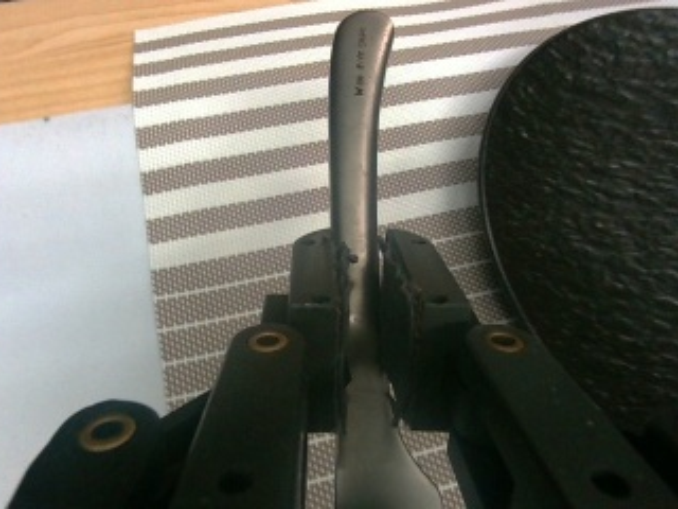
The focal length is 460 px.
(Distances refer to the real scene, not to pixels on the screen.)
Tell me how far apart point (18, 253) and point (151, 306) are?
0.06 m

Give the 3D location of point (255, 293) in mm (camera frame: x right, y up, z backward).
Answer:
(-33, -15, -180)

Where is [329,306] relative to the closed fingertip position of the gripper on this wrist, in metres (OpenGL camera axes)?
(-0.006, -0.001, 0.036)

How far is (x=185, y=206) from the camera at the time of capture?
19.0 cm

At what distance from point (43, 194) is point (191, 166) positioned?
0.06m

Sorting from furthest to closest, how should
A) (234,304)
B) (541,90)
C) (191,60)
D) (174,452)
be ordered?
(191,60) > (541,90) > (234,304) > (174,452)

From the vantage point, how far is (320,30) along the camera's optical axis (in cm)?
23.7

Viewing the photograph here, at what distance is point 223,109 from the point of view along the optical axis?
8.19 inches

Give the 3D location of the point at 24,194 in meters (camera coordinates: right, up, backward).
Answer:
(-0.132, 0.025, -0.186)

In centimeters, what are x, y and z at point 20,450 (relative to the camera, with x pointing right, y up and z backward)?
(-11.1, -6.8, -15.4)

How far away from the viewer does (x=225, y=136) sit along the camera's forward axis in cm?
20.3

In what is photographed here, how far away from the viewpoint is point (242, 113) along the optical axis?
0.683 ft

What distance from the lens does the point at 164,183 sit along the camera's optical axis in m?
0.19

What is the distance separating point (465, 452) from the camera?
0.07m

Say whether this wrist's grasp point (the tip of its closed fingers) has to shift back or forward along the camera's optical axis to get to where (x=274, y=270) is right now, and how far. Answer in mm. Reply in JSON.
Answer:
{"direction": "forward", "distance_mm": 70}

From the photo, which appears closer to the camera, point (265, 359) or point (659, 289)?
point (265, 359)

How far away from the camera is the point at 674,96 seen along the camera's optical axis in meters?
0.21

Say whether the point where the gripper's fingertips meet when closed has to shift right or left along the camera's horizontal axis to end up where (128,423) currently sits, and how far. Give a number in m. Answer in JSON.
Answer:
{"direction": "left", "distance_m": 0.031}

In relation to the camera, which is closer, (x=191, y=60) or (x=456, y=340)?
(x=456, y=340)

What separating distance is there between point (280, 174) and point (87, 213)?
0.08 meters

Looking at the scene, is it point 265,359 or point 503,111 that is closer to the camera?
point 265,359

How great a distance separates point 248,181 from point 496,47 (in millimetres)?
143

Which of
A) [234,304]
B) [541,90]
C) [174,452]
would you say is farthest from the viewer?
[541,90]

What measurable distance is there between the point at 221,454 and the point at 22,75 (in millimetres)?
243

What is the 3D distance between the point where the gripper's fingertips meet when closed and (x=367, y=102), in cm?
4.5

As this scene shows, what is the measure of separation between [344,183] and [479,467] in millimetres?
60

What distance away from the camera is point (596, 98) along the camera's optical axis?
0.681 feet
